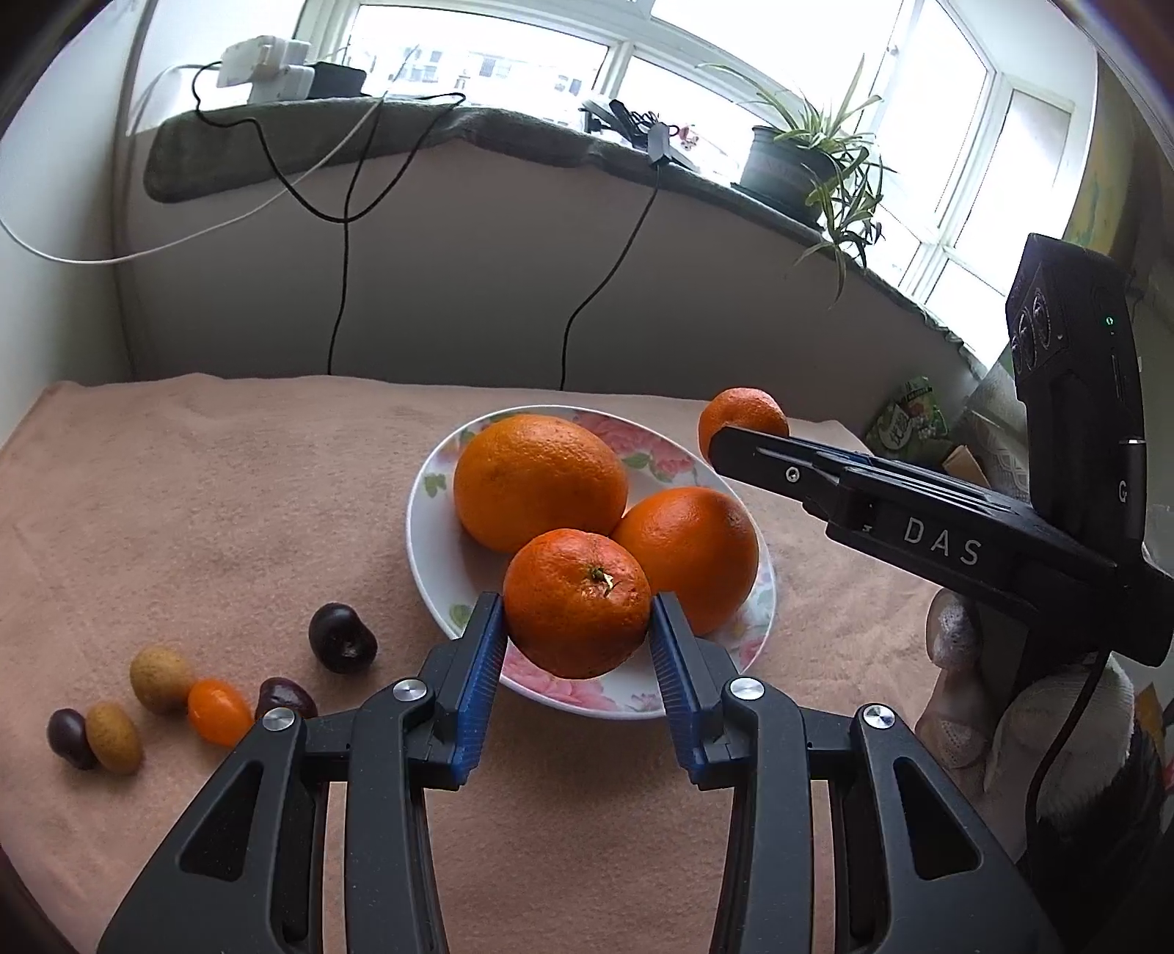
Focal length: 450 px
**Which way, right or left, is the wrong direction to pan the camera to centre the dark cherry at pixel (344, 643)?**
right

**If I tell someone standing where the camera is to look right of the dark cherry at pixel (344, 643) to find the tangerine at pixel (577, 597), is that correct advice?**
yes

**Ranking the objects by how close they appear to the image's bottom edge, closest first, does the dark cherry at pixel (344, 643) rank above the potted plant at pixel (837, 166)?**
yes

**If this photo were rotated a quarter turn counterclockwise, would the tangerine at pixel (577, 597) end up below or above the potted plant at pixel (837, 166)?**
below

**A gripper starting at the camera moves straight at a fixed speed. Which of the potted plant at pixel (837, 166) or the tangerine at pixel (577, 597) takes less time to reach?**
the tangerine

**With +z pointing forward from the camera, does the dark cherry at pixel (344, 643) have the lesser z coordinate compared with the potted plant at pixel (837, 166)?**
yes

